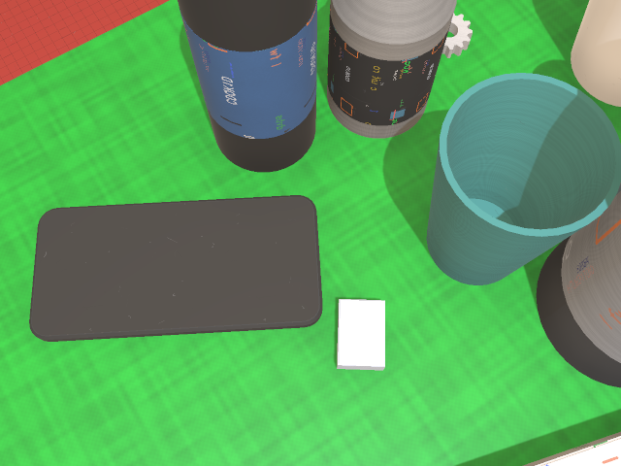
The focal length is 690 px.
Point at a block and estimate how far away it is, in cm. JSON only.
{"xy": [361, 334], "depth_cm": 34.8}
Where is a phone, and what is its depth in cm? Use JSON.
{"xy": [176, 268], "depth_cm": 36.5}
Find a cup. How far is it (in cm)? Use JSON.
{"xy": [517, 175], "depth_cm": 35.2}
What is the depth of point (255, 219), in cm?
37.5
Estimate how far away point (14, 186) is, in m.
0.39
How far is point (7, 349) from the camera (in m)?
0.36
